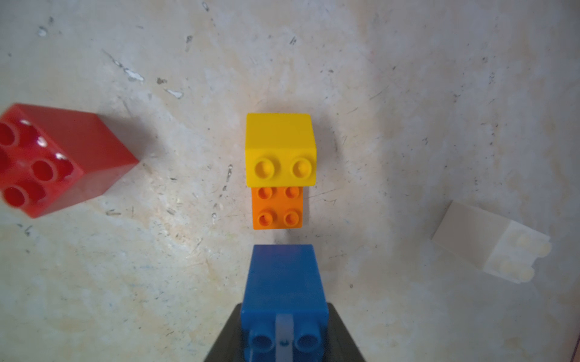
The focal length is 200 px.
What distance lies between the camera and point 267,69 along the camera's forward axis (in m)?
0.11

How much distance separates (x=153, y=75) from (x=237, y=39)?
0.159 ft

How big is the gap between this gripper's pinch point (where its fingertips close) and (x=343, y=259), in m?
0.07

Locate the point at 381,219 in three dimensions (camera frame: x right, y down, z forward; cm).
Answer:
(6.8, 2.0, 14.4)

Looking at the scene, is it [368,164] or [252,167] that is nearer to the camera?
[252,167]

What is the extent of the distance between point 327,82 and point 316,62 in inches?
0.47

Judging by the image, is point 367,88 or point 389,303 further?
point 389,303

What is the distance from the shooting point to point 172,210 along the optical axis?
12.9 cm

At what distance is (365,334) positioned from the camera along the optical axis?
0.17 m

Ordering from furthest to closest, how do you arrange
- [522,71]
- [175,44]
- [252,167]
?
[522,71] > [175,44] > [252,167]

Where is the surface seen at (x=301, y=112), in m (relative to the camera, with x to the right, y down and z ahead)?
(0.009, -0.042, 0.121)

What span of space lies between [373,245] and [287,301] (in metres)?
0.10

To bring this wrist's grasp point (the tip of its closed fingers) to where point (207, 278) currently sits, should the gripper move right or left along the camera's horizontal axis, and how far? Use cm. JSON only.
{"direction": "left", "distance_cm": 5.6}

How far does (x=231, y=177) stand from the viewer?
127 millimetres

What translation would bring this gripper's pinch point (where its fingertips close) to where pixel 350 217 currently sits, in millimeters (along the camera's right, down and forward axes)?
(44, -32, 46)

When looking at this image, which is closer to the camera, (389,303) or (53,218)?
(53,218)

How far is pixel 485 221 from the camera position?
0.12 m

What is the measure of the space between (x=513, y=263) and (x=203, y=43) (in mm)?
206

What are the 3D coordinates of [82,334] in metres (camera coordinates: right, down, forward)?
(-0.147, 0.097, 0.145)

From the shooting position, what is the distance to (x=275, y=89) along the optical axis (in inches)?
4.59

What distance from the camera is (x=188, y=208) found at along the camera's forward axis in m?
0.13

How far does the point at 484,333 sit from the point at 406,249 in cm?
12.2

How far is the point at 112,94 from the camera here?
0.11 meters

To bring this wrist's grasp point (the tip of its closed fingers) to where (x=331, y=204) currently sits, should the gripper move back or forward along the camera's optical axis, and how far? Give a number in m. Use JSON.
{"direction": "forward", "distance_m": 0.042}

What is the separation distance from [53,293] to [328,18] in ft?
0.77

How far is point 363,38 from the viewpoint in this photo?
0.375 ft

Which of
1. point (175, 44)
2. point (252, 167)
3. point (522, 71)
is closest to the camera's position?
point (252, 167)
